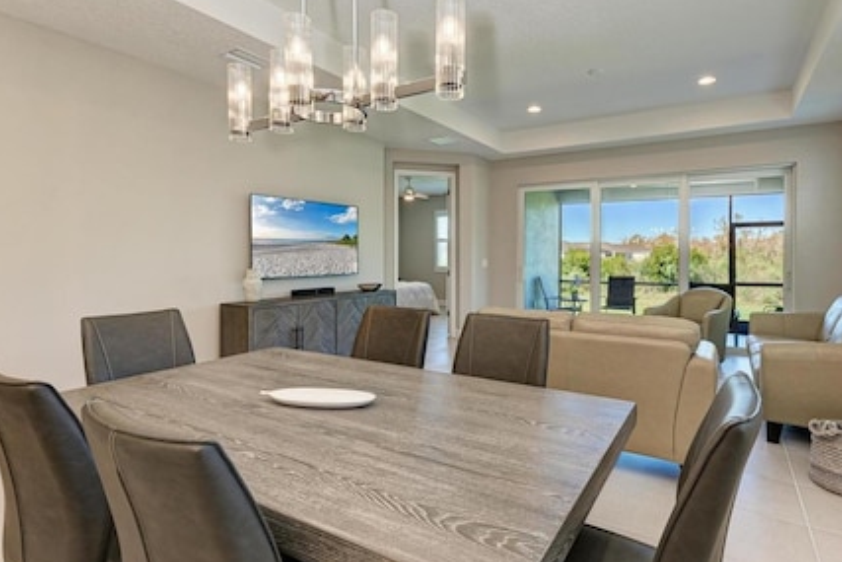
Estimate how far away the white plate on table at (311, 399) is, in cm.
163.6
